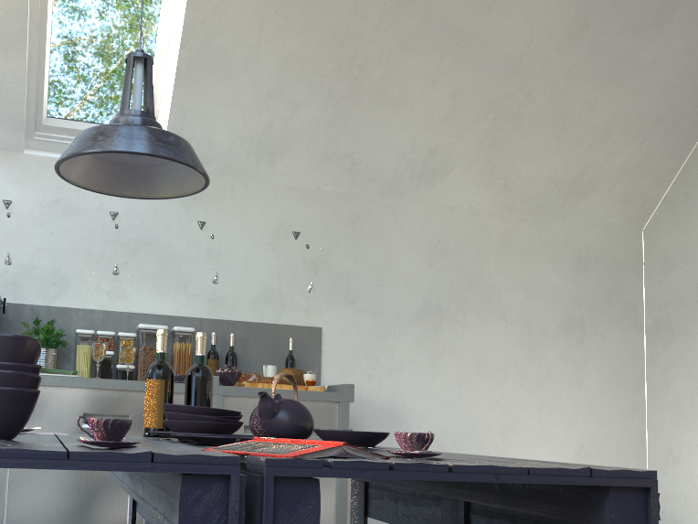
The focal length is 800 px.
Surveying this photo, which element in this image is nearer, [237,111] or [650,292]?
[237,111]

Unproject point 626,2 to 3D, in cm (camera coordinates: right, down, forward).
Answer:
(157, -146, 494)

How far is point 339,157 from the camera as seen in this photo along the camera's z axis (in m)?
5.08

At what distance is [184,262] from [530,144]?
2343 mm

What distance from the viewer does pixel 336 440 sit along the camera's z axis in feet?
7.54

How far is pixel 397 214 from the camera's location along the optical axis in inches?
211

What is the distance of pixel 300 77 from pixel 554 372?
2.59 metres

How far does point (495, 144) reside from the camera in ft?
17.4

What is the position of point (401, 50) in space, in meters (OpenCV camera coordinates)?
(0.30, -1.19, 4.76)

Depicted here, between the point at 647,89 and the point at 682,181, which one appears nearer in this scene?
the point at 647,89

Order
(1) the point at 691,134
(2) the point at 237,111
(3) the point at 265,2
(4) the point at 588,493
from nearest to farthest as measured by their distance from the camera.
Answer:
1. (4) the point at 588,493
2. (3) the point at 265,2
3. (2) the point at 237,111
4. (1) the point at 691,134

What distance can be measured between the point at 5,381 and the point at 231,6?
129 inches

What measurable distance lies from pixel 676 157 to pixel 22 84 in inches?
165

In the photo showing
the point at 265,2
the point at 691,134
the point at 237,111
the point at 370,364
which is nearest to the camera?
the point at 265,2

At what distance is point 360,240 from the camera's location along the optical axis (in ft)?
17.1

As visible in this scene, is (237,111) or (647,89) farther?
(647,89)

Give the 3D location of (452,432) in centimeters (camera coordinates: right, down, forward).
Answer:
(66, 110, 520)

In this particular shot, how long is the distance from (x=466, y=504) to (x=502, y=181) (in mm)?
3604

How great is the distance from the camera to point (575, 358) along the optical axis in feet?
18.5

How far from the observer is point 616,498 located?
4.99 feet

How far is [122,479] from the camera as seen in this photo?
2049 millimetres

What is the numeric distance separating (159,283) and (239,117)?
42.7 inches

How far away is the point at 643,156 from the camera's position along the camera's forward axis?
5647 mm
